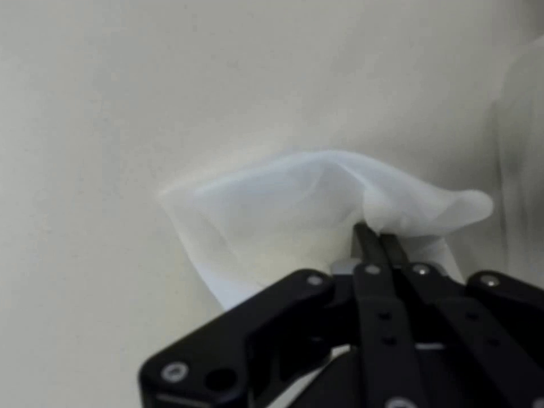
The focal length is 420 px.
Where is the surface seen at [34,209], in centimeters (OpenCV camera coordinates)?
(-9.0, 0.2, 16.3)

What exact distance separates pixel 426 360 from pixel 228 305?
0.100 m

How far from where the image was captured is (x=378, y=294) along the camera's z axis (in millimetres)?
108

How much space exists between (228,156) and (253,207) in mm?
23

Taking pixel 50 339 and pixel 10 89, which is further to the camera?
pixel 50 339

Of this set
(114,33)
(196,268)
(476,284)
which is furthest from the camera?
(196,268)

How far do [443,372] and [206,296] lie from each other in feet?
0.358

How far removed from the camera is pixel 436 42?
0.153 meters

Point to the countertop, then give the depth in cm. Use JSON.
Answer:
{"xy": [43, 255], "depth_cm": 16.8}

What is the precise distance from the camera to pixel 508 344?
0.279ft

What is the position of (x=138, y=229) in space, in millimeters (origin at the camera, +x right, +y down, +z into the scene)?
(-52, 10, 166)

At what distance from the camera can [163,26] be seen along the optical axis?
0.488ft

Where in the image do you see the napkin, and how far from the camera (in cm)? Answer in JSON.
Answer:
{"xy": [269, 226], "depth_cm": 17.0}

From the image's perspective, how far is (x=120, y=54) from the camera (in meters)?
0.151

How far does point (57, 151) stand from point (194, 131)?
50mm

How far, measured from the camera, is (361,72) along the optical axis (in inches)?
6.11

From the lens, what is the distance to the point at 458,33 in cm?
15.3

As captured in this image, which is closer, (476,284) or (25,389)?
(476,284)

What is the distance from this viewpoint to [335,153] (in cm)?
16.0
